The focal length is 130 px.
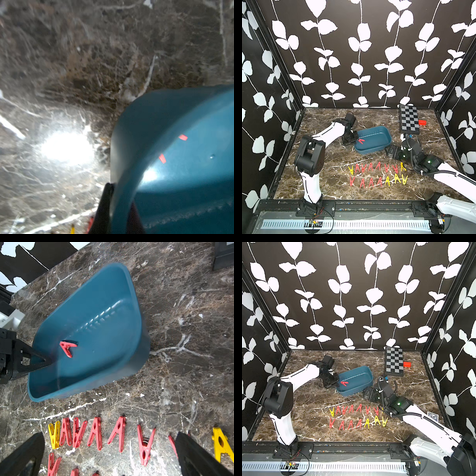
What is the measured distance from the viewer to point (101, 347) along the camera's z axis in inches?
10.26

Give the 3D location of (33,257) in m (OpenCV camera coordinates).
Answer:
(-0.329, -0.370, 0.509)

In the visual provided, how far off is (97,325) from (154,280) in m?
0.153

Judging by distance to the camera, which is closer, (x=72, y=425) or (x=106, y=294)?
(x=106, y=294)

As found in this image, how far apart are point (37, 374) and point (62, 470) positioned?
0.208 m

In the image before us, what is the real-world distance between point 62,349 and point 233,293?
341 mm

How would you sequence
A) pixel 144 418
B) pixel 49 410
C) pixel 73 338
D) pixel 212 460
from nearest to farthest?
1. pixel 212 460
2. pixel 144 418
3. pixel 73 338
4. pixel 49 410

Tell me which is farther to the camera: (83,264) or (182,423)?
(83,264)

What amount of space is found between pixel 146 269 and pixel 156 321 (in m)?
0.127

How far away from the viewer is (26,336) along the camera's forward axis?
48.4cm

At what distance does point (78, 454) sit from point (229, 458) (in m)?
0.260

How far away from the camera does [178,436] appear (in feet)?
0.306

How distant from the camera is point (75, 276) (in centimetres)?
42.8

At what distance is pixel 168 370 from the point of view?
24.0cm

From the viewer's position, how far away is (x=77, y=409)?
30.6 centimetres

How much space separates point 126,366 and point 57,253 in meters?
0.562

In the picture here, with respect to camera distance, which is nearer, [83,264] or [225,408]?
[225,408]

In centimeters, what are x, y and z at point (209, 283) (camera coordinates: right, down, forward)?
(16.1, -12.3, 24.5)

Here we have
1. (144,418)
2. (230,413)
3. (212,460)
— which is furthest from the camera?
(144,418)

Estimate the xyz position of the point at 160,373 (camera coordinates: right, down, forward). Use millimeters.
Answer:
(78, 24, 245)

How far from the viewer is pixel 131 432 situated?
24.1 cm

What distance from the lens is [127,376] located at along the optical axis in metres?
0.270

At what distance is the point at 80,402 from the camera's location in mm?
306
